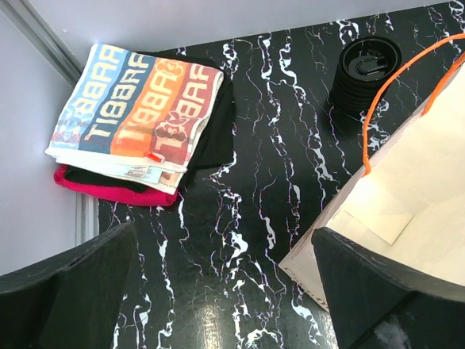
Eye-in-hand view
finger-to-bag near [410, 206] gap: 42.3 centimetres
